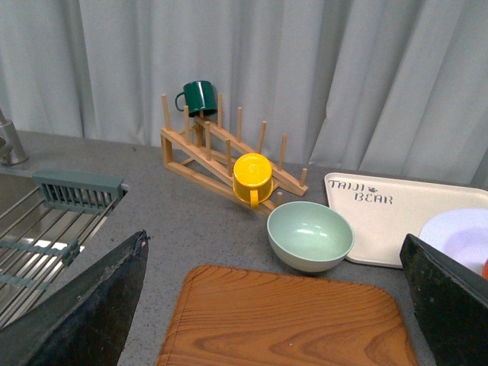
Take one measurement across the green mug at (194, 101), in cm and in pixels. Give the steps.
Real span: about 6.9 cm
Endpoints: (191, 82), (197, 112)
Span in pixels = sqrt((197 - 191)^2 + (112 - 82)^2) = 31 px
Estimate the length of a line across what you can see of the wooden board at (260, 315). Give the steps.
Real span: about 30.6 cm
Endpoints: (173, 315), (400, 315)
Span in pixels = 400 - 173 = 227 px
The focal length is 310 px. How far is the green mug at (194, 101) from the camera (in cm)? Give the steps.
Distance = focal length * real span / span in pixels = 310 * 6.9 / 31 = 69.0 cm
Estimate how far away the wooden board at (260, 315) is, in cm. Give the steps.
Distance = focal length * real span / span in pixels = 310 * 30.6 / 227 = 41.8 cm
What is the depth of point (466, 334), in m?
0.073
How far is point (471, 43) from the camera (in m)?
0.587
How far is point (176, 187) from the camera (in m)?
0.657
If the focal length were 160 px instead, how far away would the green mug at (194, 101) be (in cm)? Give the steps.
Distance = focal length * real span / span in pixels = 160 * 6.9 / 31 = 35.6 cm
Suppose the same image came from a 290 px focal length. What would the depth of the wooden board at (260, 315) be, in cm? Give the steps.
Distance = focal length * real span / span in pixels = 290 * 30.6 / 227 = 39.1 cm
